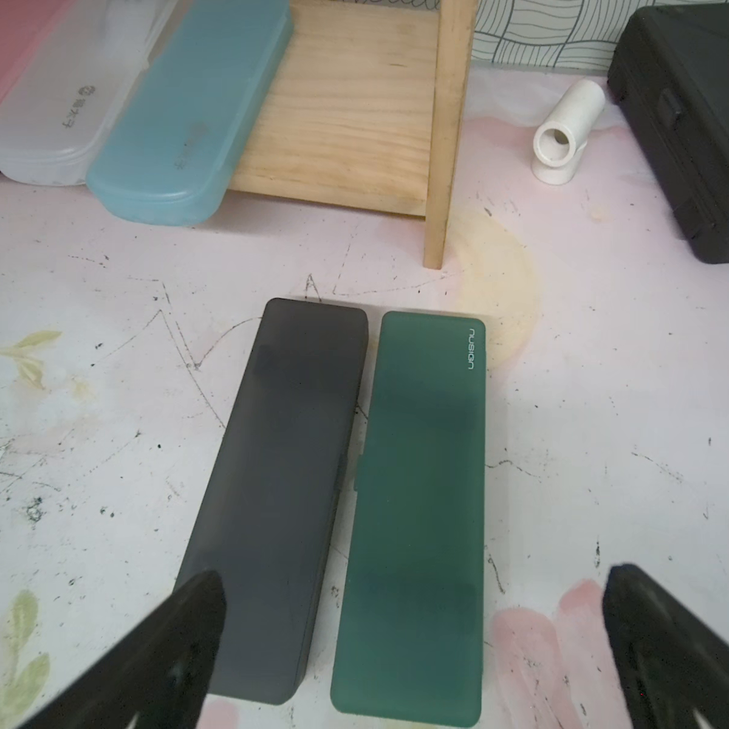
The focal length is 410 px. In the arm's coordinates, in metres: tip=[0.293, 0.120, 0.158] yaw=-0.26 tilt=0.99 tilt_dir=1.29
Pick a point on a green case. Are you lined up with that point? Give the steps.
Green case: at (410, 624)
Going straight down, the gripper lands at: (405, 601)
Error right in the image: about 0.003 m
Error up in the image: about -0.010 m
Image right, in the arm's axes = (cos(yaw), sin(yaw)) = (cos(-0.26), sin(-0.26)) = (0.966, -0.257)
Image up, in the arm's axes = (-sin(yaw), cos(yaw)) = (0.257, 0.966)
Move = error right * image right + error up * image up = 0.003 * (0.966, -0.257) + (-0.010) * (0.257, 0.966) = (0.000, -0.010) m
Target = tip + move = (0.293, 0.120) + (0.000, -0.010) = (0.293, 0.110) m
Length of the move = sqrt(0.000^2 + (-0.010)^2) = 0.010 m
Lined up (within 0.02 m)? 0.010 < 0.02, so yes
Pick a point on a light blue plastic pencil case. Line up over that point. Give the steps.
Light blue plastic pencil case: at (163, 168)
Going straight down, the gripper lands at: (405, 601)
Error right in the image: about -0.145 m
Error up in the image: about 0.202 m
Image right, in the arm's axes = (cos(yaw), sin(yaw)) = (cos(-0.26), sin(-0.26)) = (0.966, -0.257)
Image up, in the arm's axes = (-sin(yaw), cos(yaw)) = (0.257, 0.966)
Move = error right * image right + error up * image up = -0.145 * (0.966, -0.257) + 0.202 * (0.257, 0.966) = (-0.088, 0.232) m
Target = tip + move = (0.293, 0.120) + (-0.088, 0.232) = (0.205, 0.352) m
Length of the move = sqrt((-0.088)^2 + 0.232^2) = 0.248 m
Lined up before the move (within 0.02 m)? 0.248 >= 0.02, so no
